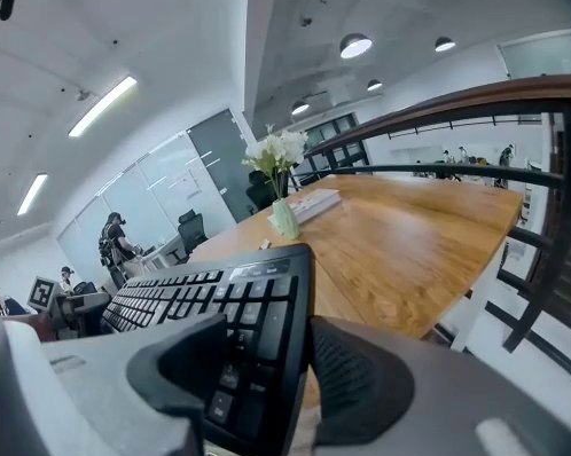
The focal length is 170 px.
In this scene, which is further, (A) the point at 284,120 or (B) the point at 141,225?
(A) the point at 284,120

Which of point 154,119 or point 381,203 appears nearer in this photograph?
point 381,203

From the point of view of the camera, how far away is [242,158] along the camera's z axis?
302.2 cm

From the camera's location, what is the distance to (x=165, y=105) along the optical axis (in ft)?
7.630

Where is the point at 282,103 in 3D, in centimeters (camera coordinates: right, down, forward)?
(-2.2, -409.3, 498.1)

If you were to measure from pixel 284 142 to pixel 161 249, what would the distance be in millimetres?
2612

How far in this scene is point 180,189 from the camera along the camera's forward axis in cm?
285.0

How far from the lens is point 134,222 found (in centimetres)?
272.4

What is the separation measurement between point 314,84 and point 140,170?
18.536 feet

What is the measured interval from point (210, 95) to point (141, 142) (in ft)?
5.162

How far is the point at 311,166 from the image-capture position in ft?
21.938

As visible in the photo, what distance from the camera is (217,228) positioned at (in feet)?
10.455

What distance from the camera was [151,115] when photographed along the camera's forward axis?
2300mm

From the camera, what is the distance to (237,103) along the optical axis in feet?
8.859

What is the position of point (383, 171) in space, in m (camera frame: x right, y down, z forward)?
(0.510, -0.291, 0.819)

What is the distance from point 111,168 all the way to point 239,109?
2799 mm

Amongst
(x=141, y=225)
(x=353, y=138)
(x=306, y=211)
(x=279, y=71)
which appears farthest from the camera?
(x=279, y=71)
